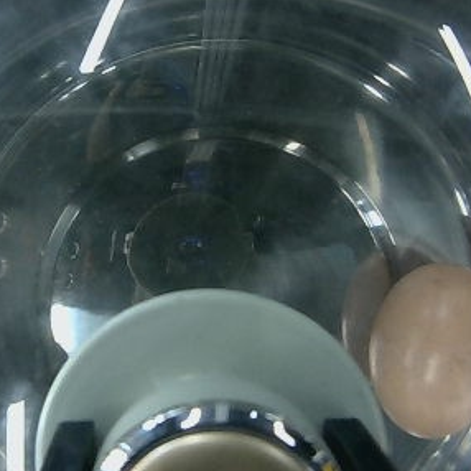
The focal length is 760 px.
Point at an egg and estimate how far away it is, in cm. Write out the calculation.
Location: (437, 325)
Edges: (424, 437), (443, 263)
Size in pixels = √((443 - 424)² + (437 - 263)²) = 175 px
Physical size ≈ 5.6 cm
Distance from the camera = focal length · physical size / size in pixels = 760 · 5.6 / 175 = 24.3 cm
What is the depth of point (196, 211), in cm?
26.4
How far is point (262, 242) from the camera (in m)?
0.264
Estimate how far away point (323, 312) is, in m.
0.263
